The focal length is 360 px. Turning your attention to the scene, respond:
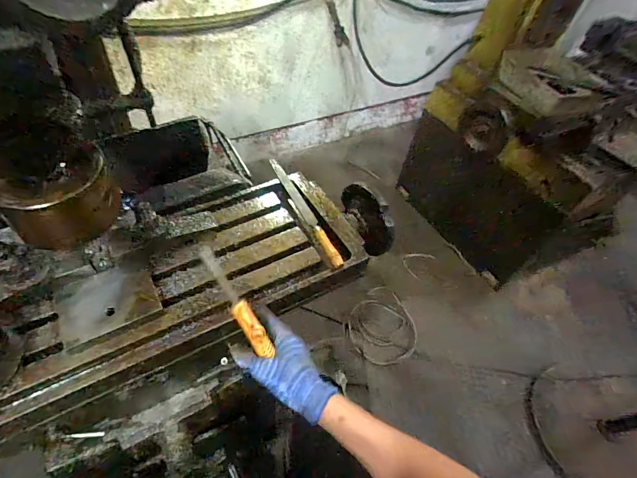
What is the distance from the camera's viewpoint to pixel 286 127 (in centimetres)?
200.4

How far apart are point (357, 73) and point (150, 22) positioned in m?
1.050

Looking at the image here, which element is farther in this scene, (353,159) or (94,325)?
(353,159)

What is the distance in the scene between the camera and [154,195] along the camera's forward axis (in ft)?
1.954

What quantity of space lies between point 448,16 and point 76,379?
7.383 feet

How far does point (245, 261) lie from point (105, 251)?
20.9 cm

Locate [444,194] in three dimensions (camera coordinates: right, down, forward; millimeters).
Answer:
(485, -175, 1469)

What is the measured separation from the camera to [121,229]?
507 mm

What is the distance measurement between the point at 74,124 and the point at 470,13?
6.817 feet

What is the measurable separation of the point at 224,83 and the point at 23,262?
1422mm

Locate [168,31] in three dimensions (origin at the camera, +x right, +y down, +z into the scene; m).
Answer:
(-0.601, -0.823, 1.376)

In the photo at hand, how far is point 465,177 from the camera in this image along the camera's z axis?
1.316 m

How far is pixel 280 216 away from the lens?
0.640 m

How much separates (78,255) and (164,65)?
127.0 cm

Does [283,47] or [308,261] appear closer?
[308,261]

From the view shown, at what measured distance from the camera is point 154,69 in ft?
4.778

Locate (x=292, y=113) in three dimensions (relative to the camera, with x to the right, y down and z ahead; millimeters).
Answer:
(-149, -683, 1941)

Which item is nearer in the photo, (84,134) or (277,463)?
(84,134)

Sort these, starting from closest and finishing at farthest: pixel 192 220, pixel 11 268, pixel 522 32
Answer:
pixel 11 268 < pixel 192 220 < pixel 522 32

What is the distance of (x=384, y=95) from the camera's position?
216.9cm

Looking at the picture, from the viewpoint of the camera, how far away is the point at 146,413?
57.1 cm

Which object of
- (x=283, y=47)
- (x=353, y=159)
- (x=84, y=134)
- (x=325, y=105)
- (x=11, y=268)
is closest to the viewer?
(x=84, y=134)

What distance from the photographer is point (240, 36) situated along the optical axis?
1.543 meters
